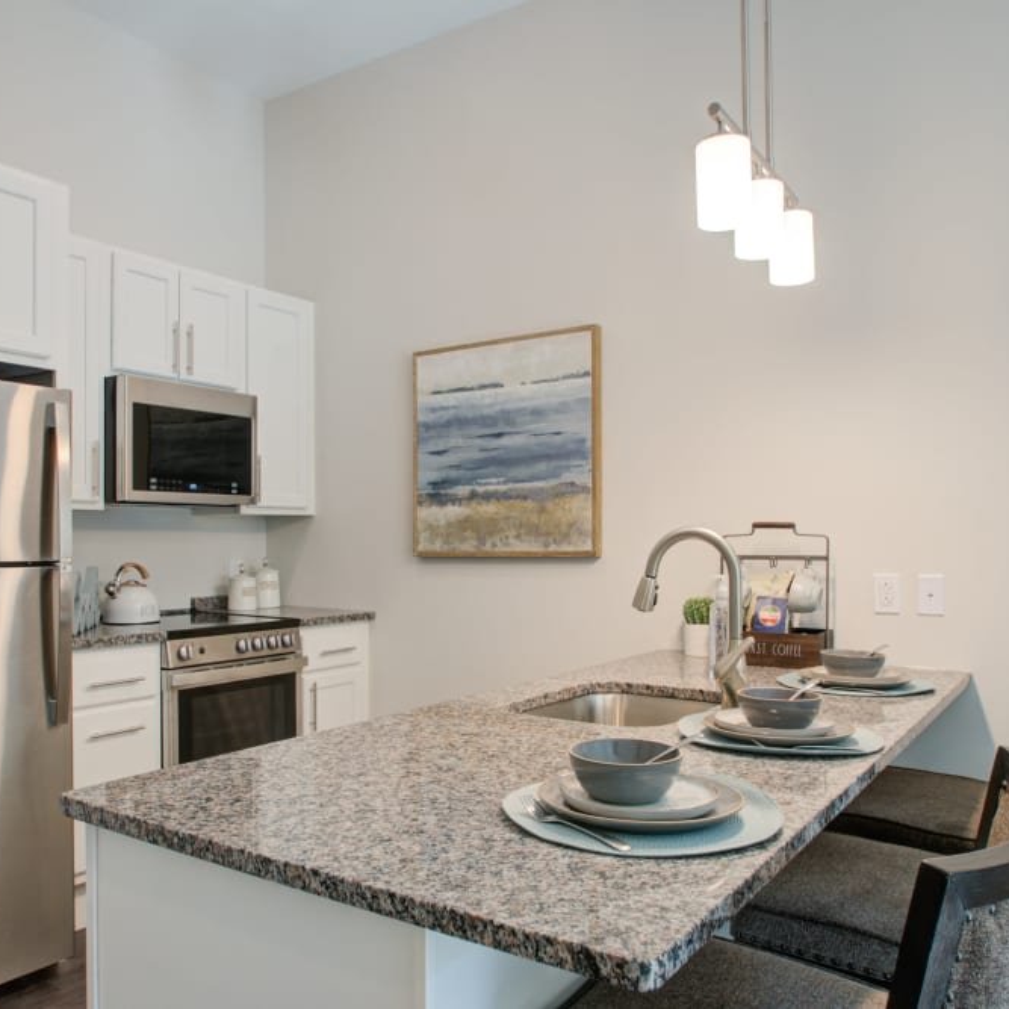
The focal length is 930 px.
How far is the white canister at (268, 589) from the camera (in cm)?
401.2
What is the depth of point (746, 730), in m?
1.60
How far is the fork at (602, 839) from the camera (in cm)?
109.8
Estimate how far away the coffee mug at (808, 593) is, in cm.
261.9
